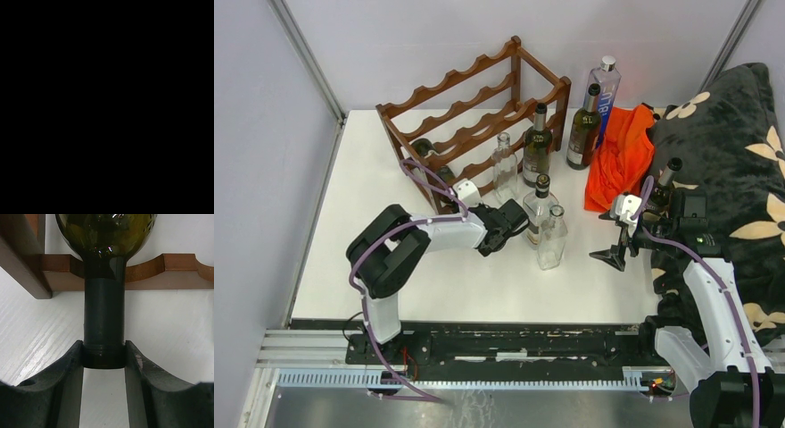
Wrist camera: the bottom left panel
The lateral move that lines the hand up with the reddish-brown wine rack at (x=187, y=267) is 6.3 centimetres right.
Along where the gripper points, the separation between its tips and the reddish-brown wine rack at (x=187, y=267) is 4.3 centimetres.
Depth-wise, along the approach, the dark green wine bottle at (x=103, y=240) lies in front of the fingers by 3.4 centimetres.
